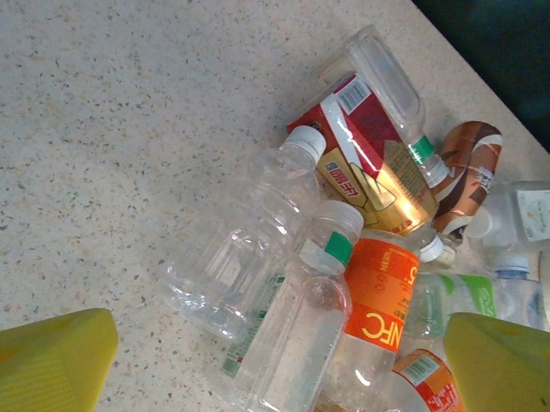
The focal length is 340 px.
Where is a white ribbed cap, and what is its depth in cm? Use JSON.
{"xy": [306, 137], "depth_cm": 25.6}
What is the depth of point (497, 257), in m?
0.42
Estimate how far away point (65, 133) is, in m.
0.21
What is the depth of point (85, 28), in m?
0.23
